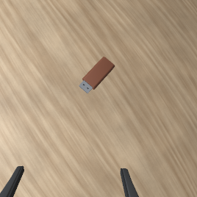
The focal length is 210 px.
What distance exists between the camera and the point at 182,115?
10.49 inches

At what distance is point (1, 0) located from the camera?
10.55 inches

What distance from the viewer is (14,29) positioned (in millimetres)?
260

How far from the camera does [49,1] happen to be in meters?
0.276

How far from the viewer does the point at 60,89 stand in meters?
0.251

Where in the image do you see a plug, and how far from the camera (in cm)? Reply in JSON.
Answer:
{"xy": [96, 74], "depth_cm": 25.2}
